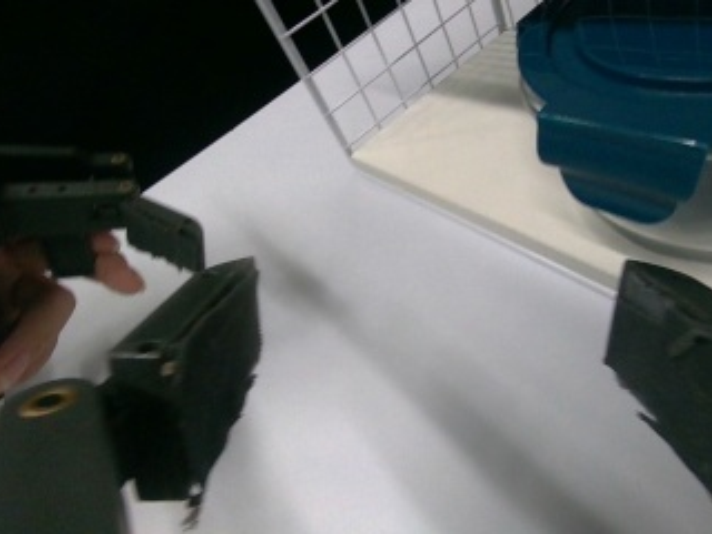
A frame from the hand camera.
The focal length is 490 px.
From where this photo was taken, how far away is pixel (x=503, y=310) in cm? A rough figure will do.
20 centimeters
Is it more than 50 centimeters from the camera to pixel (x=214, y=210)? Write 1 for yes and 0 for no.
0
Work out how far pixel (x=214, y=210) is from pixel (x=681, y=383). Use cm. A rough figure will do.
36 centimeters
